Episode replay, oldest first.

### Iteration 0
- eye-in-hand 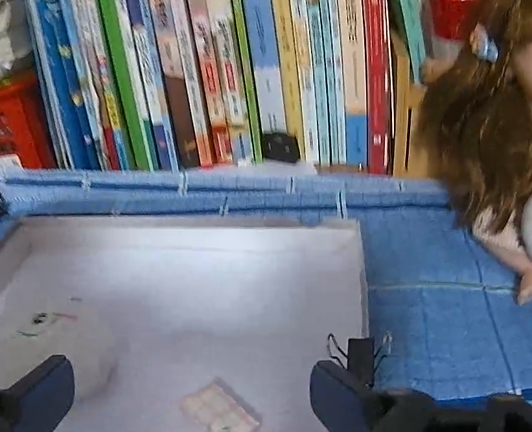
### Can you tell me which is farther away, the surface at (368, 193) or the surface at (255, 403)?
The surface at (368, 193), by depth.

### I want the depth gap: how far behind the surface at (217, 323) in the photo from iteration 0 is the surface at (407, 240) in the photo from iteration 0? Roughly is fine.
Something like 0.07 meters.

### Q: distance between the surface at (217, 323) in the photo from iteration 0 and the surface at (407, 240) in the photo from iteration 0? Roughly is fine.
Around 0.18 meters.


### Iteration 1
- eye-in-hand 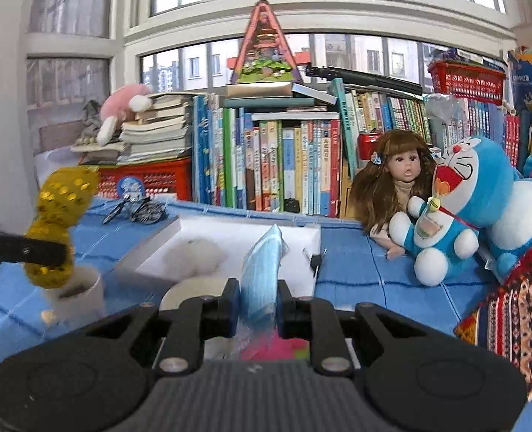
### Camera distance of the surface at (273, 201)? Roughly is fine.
Its depth is about 0.70 meters.

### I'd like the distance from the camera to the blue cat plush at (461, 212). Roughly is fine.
Depth: 0.34 meters.

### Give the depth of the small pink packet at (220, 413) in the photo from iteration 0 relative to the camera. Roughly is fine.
Estimated at 0.26 meters.


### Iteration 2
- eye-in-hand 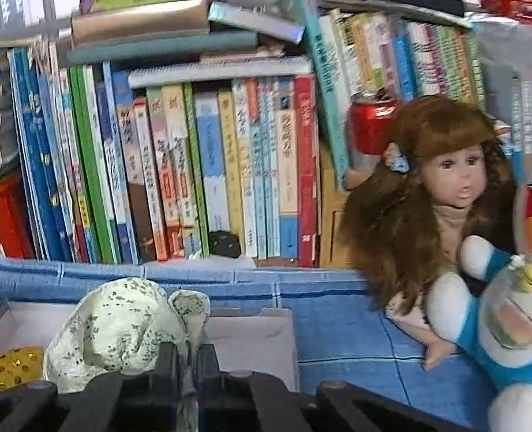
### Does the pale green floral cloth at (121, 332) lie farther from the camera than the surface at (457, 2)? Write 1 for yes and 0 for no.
0

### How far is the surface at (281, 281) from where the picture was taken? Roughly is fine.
0.50 meters or so.

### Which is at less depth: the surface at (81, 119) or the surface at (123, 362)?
Looks like the surface at (123, 362).

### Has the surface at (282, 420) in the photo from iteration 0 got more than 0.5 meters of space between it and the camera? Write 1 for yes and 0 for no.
0


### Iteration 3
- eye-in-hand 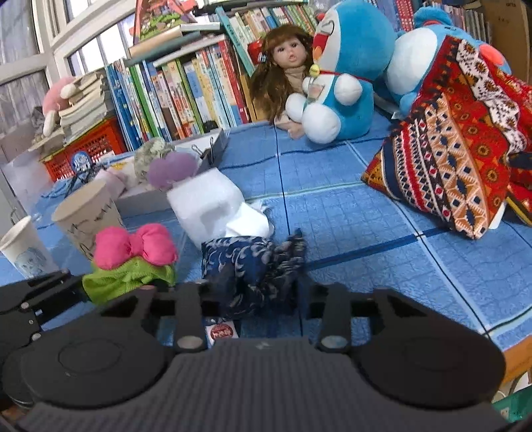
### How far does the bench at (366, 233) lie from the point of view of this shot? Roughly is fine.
Close to 0.20 meters.


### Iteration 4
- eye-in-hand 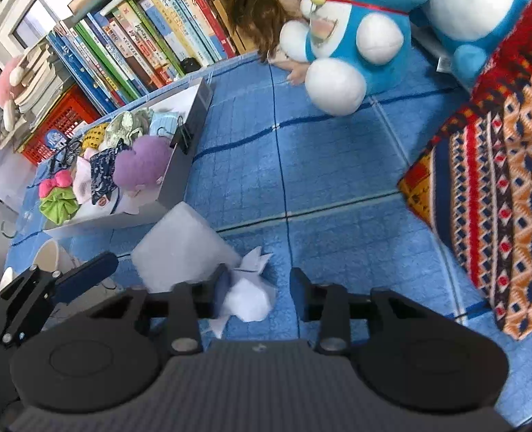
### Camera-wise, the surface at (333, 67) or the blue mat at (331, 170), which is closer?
The surface at (333, 67) is closer.

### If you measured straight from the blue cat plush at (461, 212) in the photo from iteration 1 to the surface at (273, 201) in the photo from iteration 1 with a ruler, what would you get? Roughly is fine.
0.45 meters

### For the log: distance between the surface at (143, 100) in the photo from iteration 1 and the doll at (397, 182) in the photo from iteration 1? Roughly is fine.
They're about 0.62 meters apart.

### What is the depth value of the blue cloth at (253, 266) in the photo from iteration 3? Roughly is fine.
The blue cloth at (253, 266) in the photo from iteration 3 sits about 0.14 meters away.

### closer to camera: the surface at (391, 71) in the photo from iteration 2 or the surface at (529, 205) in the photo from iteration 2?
The surface at (529, 205) in the photo from iteration 2, it seems.

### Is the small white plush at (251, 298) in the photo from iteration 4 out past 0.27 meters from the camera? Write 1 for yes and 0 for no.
0

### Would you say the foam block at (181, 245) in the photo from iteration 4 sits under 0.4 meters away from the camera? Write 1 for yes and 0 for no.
1

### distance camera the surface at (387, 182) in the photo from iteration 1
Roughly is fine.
Estimated at 0.51 meters.

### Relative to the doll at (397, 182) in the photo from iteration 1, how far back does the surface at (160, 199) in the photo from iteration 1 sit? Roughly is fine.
About 0.19 meters further away.

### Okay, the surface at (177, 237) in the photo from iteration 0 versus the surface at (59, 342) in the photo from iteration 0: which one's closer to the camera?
The closer one is the surface at (59, 342) in the photo from iteration 0.

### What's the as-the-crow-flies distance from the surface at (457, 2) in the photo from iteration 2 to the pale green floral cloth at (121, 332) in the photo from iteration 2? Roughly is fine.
Estimated: 0.57 meters.

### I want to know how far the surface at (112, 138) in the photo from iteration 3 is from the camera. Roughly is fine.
0.59 meters, roughly.

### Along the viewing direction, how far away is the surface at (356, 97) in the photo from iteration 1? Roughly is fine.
0.60 meters.

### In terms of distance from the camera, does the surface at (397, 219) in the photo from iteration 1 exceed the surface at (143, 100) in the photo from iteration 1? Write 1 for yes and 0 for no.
0

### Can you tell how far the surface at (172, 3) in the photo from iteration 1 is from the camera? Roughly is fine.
Its depth is about 0.79 meters.

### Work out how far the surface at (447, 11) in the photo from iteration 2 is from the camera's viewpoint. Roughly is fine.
It's about 0.47 meters away.

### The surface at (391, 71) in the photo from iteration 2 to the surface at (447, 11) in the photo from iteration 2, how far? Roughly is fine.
Just about 0.12 meters.

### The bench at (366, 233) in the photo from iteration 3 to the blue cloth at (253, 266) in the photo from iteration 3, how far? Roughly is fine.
0.11 meters

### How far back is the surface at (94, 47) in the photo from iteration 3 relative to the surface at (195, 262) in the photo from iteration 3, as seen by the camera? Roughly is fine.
Depth difference is 0.46 meters.

